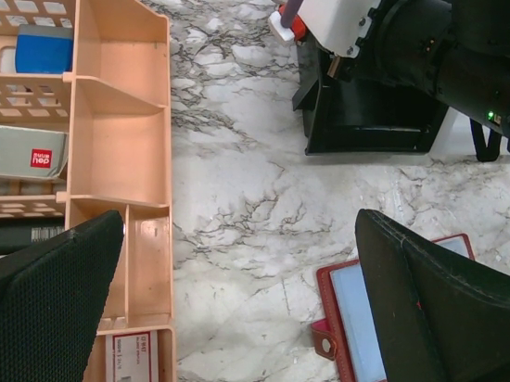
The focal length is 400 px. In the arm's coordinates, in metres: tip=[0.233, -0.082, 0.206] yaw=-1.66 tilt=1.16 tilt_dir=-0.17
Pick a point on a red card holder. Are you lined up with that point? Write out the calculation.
Red card holder: pixel (329, 341)
Where the gripper would land if lowered vertically: (202, 254)
Offset right in the image ≈ 0.101 m
Offset up in the image ≈ -0.068 m
Image right, in the arm's axes = (cos(yaw), sin(yaw)) = (cos(-1.66), sin(-1.66)) = (-0.089, -0.996)
Image up, in the arm's axes = (-sin(yaw), cos(yaw)) = (0.996, -0.089)
Move = offset right * image right + offset up * image up = 0.101 * (-0.089, -0.996) + (-0.068) * (0.996, -0.089) = (-0.077, -0.095) m
Target = tip + move = (0.233, -0.082) + (-0.077, -0.095) = (0.156, -0.177) m
Length of the move = sqrt((-0.077)^2 + (-0.095)^2) = 0.122 m
Lined up (within 0.02 m)? 0.122 >= 0.02, so no
